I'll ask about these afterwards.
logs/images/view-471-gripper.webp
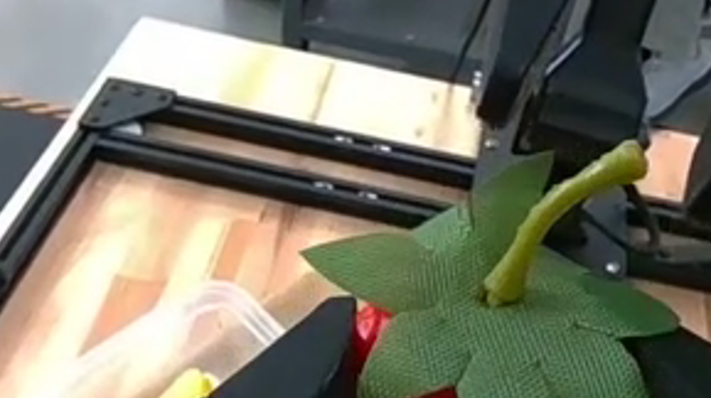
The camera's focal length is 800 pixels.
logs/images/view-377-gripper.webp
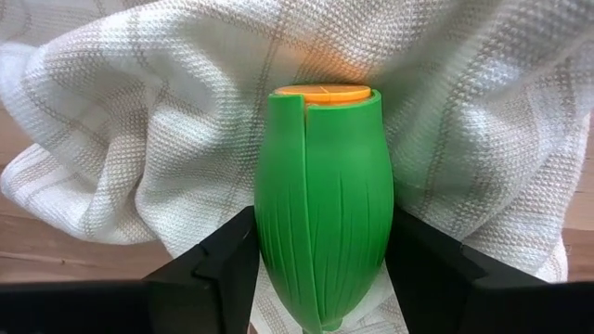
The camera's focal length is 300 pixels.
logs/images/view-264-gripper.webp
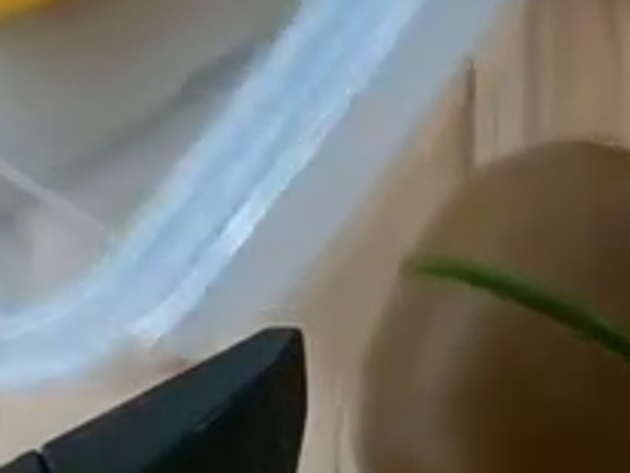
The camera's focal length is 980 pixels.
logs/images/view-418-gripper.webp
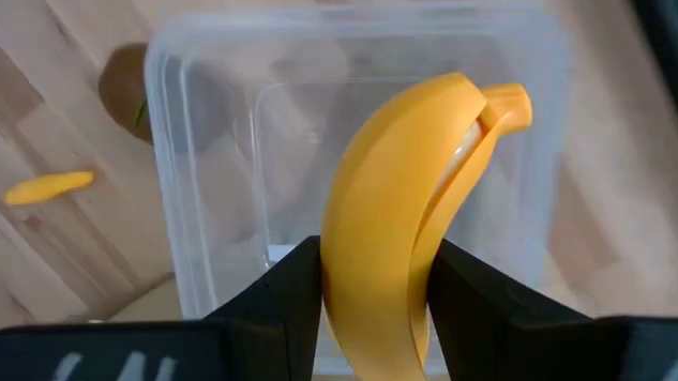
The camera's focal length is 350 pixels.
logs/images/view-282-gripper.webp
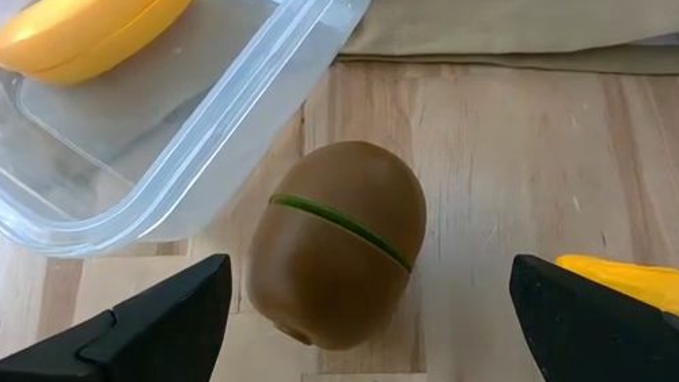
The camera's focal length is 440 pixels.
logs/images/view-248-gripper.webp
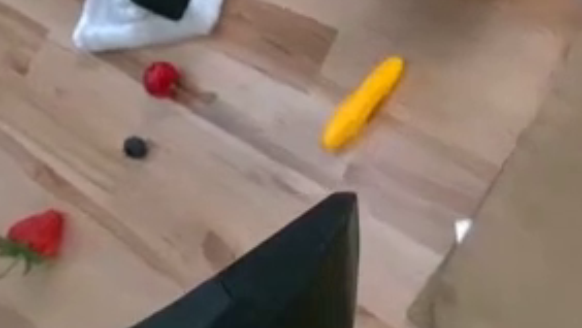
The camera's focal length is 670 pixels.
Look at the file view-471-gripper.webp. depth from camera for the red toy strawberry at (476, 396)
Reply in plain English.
It's about 9.0 cm away.
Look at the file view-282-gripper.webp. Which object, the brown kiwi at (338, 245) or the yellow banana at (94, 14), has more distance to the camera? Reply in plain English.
The yellow banana is farther.
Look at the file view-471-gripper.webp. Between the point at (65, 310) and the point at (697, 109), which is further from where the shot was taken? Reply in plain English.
The point at (697, 109) is further away.
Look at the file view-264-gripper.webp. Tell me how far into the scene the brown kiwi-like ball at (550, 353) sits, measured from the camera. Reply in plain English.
Roughly 12.6 cm from the viewpoint.
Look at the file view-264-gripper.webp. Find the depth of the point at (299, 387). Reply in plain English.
10.8 cm or so.
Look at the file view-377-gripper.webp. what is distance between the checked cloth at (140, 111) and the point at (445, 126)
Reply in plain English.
~9.7 cm
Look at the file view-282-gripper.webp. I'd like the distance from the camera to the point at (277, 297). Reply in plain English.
About 12.7 cm from the camera.
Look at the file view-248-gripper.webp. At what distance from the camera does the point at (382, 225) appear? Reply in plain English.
It's 36.8 cm away.
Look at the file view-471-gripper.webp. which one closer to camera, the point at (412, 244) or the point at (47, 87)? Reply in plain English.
The point at (412, 244) is nearer the lens.
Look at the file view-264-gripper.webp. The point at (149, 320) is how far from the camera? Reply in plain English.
The point at (149, 320) sits about 12.3 cm away.
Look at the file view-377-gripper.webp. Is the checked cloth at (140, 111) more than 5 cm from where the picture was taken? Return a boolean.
true
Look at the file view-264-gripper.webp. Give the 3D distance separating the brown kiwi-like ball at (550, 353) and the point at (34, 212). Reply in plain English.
Close to 12.5 cm.
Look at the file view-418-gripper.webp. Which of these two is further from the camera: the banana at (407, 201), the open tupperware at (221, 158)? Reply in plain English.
The open tupperware lies farther out.
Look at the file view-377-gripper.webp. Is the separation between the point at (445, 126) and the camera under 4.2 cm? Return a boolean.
false
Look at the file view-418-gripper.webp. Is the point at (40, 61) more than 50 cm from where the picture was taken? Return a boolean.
false
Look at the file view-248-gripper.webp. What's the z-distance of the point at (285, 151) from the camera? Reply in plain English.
Its depth is about 41.6 cm.
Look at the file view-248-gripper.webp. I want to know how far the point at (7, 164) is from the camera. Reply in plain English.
57.8 cm.
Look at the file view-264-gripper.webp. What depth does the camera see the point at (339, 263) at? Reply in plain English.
Roughly 19.0 cm from the viewpoint.
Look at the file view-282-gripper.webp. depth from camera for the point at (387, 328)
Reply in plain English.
It's roughly 15.8 cm from the lens.
